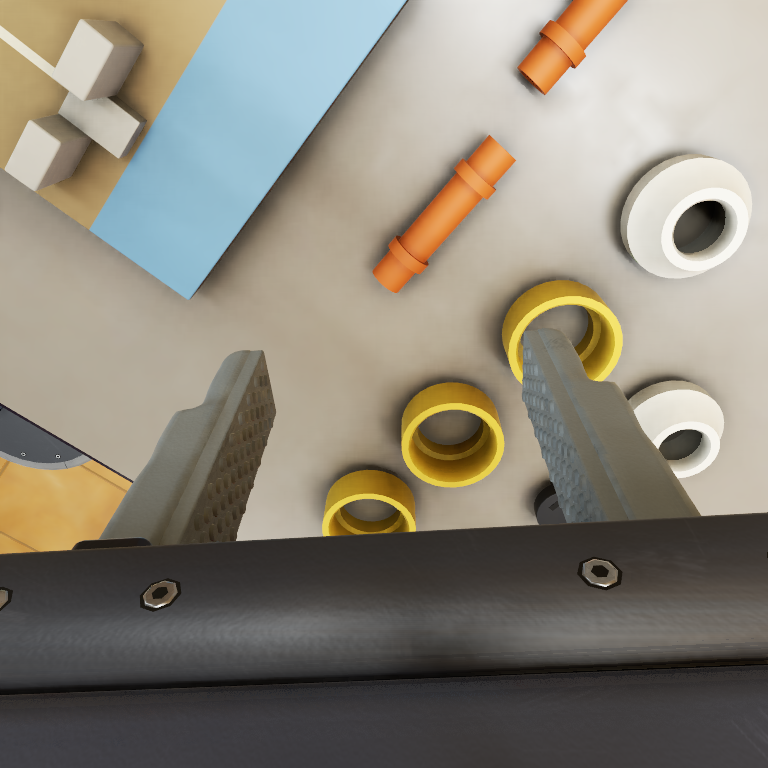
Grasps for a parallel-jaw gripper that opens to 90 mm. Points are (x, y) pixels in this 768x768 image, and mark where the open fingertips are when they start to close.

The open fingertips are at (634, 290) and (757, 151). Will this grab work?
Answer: Yes

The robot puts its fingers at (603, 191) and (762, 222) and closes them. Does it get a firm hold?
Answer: Yes

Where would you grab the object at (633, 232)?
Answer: [[627, 275], [731, 145]]

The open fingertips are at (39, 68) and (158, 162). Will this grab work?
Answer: Yes

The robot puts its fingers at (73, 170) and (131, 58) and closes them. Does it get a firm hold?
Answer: No

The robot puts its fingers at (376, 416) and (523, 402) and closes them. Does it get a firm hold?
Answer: Yes

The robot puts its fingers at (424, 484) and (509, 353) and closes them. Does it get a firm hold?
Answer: No

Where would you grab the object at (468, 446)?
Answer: [[381, 432], [520, 415]]

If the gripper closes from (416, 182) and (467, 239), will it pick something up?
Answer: Yes

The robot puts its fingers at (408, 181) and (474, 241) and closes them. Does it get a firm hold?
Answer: Yes

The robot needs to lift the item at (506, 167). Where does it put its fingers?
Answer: [[406, 185], [470, 242]]

